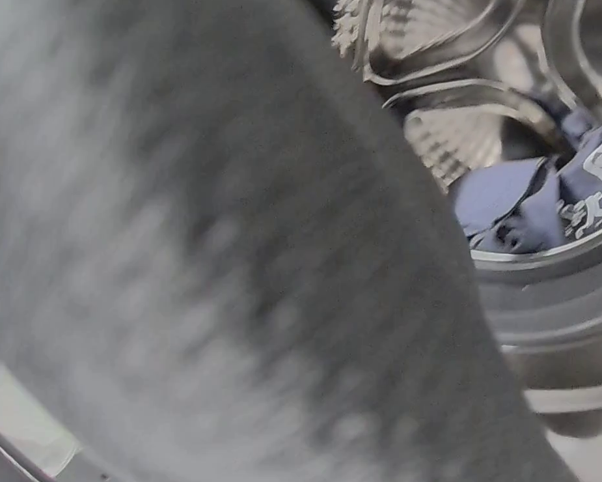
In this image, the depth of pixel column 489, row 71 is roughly 13.6 in.
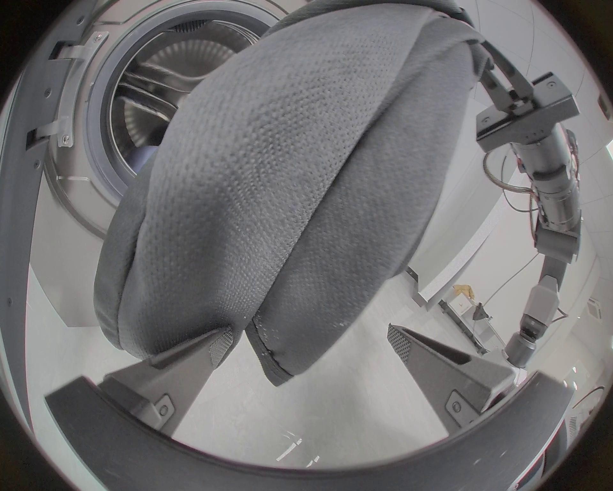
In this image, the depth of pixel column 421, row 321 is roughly 49.1 in.
